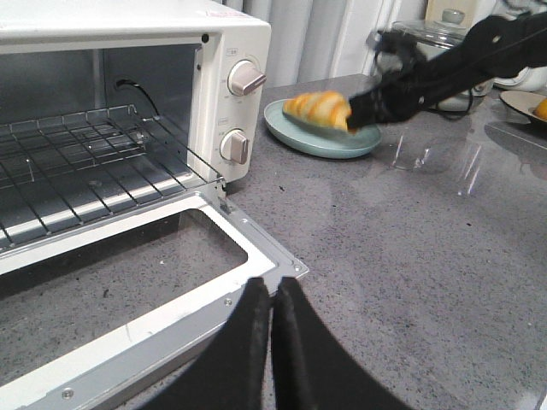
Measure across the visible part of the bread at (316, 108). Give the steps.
True size: about 5.1 cm
Opposite edges: (314, 124), (320, 93)
Apparent size = sqrt((320 - 314)^2 + (124 - 93)^2) = 32 px
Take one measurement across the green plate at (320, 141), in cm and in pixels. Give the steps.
True size: about 17.8 cm
Opposite edges: (265, 117), (371, 148)
Apparent size = sqrt((371 - 265)^2 + (148 - 117)^2) = 110 px
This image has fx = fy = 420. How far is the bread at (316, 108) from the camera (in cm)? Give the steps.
Distance = focal length * true size / apparent size = 420 * 5.1 / 32 = 66.9 cm
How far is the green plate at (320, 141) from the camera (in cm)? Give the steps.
Distance = focal length * true size / apparent size = 420 * 17.8 / 110 = 68.0 cm
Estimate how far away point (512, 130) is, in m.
0.845
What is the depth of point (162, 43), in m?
0.342
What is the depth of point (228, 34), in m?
0.378
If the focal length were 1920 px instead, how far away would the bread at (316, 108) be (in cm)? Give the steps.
Distance = focal length * true size / apparent size = 1920 * 5.1 / 32 = 306.0 cm
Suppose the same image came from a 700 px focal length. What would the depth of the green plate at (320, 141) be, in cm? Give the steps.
Distance = focal length * true size / apparent size = 700 * 17.8 / 110 = 113.3 cm
